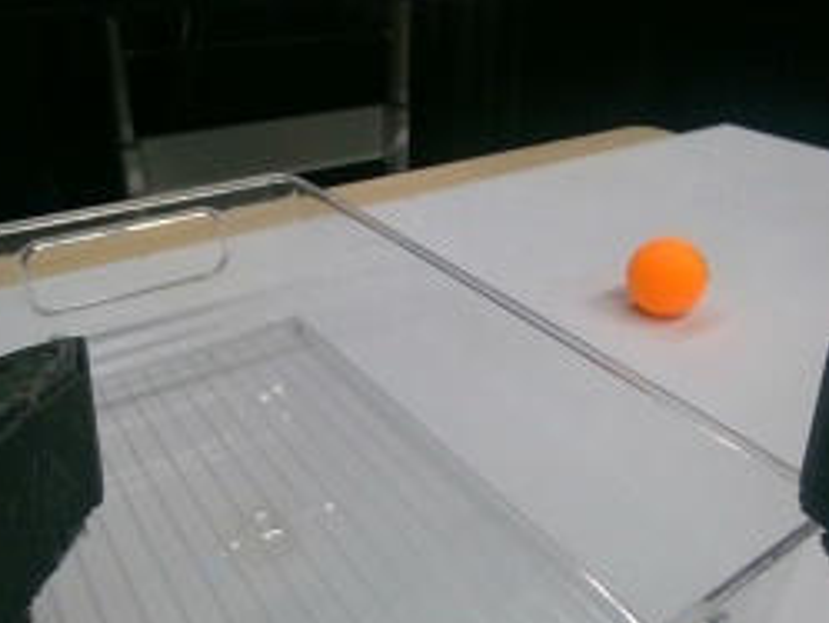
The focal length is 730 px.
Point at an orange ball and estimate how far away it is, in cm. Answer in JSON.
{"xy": [667, 274], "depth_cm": 36.7}
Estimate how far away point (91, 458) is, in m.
0.084
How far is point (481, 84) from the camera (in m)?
2.258
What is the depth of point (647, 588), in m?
0.220
